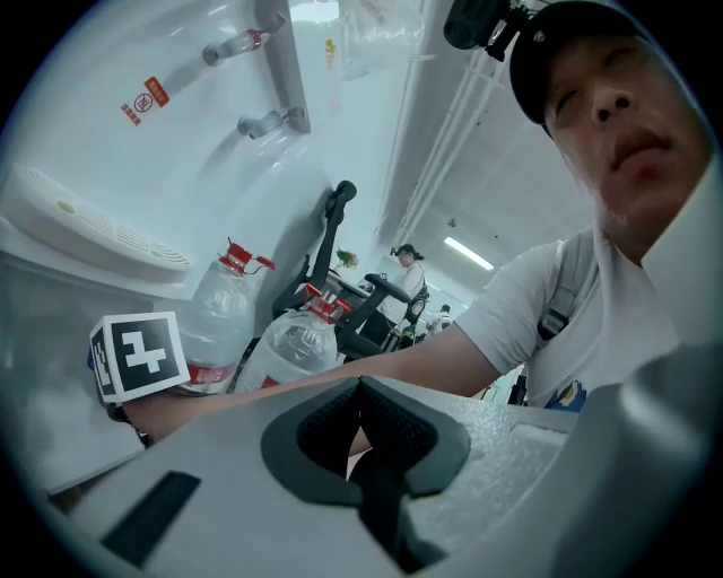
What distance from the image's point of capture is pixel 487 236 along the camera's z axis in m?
3.149

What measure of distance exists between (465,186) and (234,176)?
11.106 feet

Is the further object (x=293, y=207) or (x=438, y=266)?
(x=438, y=266)

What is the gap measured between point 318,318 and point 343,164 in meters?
0.986

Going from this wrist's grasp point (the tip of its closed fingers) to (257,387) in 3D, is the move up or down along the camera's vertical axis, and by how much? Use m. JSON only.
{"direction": "down", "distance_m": 0.234}

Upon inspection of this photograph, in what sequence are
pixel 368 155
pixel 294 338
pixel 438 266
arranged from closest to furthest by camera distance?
1. pixel 294 338
2. pixel 368 155
3. pixel 438 266

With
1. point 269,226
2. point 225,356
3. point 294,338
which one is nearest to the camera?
point 225,356

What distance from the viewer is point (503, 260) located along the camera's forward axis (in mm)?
3414

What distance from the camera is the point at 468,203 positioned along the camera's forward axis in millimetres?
2699

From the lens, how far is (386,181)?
2.010 m

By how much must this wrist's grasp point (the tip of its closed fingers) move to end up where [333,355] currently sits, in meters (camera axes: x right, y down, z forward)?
(-0.101, 0.167, 0.427)

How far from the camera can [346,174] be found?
104.6 centimetres

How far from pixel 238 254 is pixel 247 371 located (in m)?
0.349

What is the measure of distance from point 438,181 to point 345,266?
1.968 meters

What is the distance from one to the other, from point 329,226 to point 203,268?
2.104 ft

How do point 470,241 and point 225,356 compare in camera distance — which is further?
point 470,241

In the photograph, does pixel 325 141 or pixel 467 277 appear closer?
pixel 325 141

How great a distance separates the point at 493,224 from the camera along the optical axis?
109.90 inches

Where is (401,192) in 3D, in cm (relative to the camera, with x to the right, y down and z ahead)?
(70.3, -171.3, 276.2)

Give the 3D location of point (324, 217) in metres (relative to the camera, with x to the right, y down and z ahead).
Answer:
(-0.254, -0.487, 1.100)

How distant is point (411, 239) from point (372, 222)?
201.0 centimetres

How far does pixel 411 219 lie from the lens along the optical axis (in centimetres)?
330.9

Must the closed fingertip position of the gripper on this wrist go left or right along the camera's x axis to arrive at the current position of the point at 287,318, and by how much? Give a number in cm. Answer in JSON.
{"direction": "left", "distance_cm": 23.4}

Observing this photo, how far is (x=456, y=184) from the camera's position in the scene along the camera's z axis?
2464 millimetres

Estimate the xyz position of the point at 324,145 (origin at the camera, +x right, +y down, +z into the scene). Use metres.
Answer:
(-0.184, -0.708, 0.685)

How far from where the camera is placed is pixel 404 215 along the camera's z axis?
3.253 m

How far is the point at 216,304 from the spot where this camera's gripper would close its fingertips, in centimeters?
36.2
